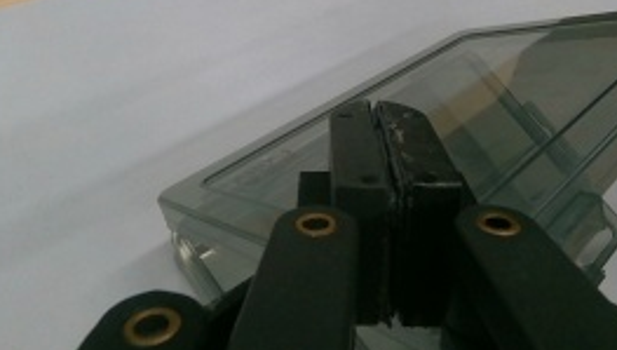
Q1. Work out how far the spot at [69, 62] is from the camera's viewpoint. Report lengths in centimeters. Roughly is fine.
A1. About 25 cm.

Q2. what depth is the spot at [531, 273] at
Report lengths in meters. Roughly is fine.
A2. It's 0.06 m away.

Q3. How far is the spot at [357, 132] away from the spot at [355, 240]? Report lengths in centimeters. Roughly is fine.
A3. About 3 cm.

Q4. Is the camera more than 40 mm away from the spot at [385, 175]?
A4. yes

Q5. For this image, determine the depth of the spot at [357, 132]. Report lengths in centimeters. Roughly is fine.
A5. Roughly 10 cm from the viewpoint.

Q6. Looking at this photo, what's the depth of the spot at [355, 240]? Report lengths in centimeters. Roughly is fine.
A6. 7 cm.

